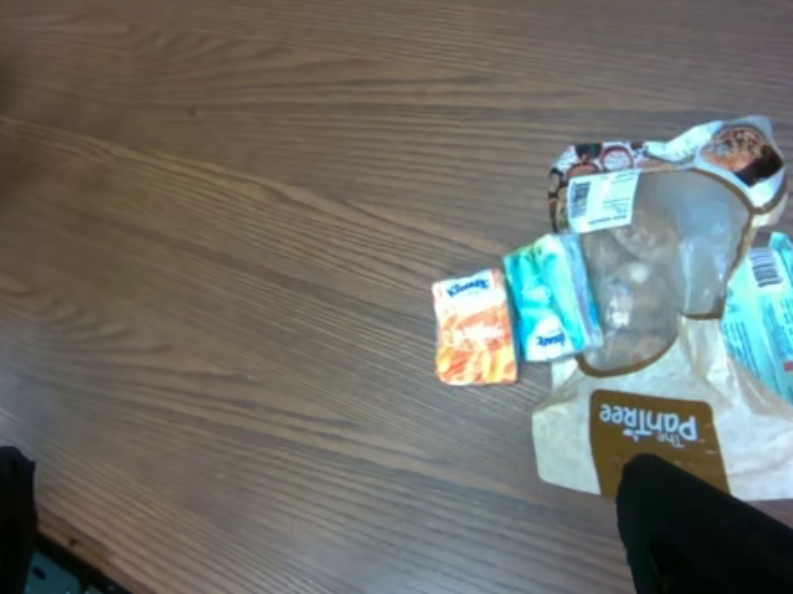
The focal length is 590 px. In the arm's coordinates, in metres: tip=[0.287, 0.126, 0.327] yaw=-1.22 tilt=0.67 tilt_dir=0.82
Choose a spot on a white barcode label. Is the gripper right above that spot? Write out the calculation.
White barcode label: pixel (603, 191)
Spot straight below the gripper: (504, 393)
Error right in the picture ≈ 0.067 m
Error up in the picture ≈ 0.126 m
Picture right, in the arm's axes = (cos(yaw), sin(yaw)) = (cos(-1.22), sin(-1.22)) = (0.344, -0.939)
Picture up, in the arm's axes = (-sin(yaw), cos(yaw)) = (0.939, 0.344)
Move = error right × picture right + error up × picture up = 0.067 × (0.344, -0.939) + 0.126 × (0.939, 0.344) = (0.141, -0.020) m
New position = tip + move = (0.287, 0.126) + (0.141, -0.020) = (0.428, 0.106) m
Length of the move = √(0.141² + (-0.020)²) = 0.142 m
Lined up (within 0.02 m)? 0.142 ≥ 0.02, so no
